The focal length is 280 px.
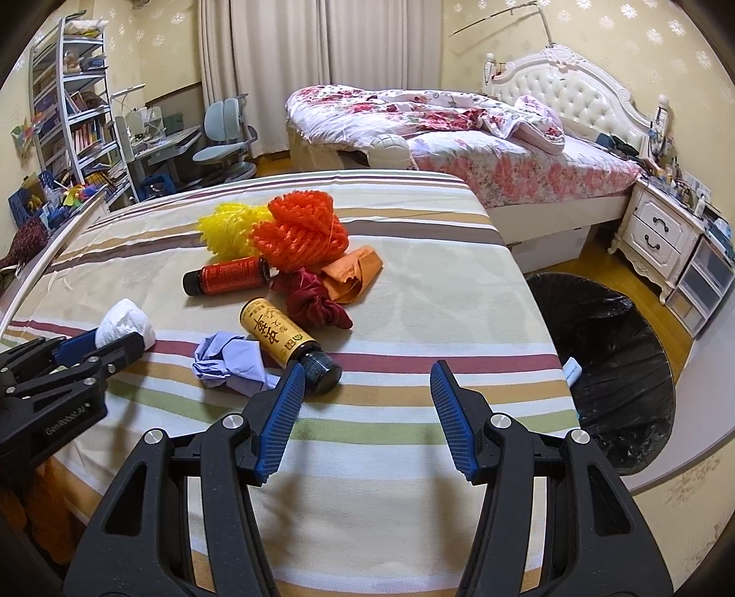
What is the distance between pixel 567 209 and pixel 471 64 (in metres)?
2.51

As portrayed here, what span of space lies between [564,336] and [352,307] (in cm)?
34.5

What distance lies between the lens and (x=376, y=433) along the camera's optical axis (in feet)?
0.41

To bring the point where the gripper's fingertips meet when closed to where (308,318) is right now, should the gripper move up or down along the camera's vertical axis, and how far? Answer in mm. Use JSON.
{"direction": "up", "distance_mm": 24}

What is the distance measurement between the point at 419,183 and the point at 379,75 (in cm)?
280.4

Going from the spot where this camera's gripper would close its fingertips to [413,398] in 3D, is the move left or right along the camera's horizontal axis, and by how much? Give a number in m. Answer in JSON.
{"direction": "right", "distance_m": 0.022}

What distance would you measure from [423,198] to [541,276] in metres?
0.18

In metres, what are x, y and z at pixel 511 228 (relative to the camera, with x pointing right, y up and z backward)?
(0.497, 0.234, -0.872)

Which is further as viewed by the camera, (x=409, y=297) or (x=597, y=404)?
(x=597, y=404)

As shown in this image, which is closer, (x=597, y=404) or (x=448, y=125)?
(x=597, y=404)

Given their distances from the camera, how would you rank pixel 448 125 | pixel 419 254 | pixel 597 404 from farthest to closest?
1. pixel 448 125
2. pixel 597 404
3. pixel 419 254

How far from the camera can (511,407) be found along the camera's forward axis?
5.18 inches

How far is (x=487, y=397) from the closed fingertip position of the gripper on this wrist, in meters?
0.07

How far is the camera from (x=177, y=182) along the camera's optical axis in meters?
2.09

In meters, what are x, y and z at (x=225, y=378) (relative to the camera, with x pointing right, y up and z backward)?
(-0.073, -0.042, -0.128)

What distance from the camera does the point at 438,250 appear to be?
0.766 ft

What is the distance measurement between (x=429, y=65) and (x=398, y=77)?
424mm

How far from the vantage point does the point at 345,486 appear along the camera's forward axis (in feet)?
0.35

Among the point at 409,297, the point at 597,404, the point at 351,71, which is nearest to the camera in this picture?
the point at 409,297

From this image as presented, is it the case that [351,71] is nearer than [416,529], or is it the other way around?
[416,529]

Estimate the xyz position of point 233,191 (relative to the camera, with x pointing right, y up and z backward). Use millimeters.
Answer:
(-197, 153, -359)

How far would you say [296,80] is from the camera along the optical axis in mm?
2018

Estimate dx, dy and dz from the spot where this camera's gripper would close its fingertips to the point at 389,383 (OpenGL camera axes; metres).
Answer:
(0.010, -0.010, -0.017)

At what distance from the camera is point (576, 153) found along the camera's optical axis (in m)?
0.81

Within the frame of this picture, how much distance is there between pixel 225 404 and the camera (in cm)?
13.4

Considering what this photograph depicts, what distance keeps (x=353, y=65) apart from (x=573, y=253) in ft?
8.29

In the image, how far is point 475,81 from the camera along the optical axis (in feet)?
7.32
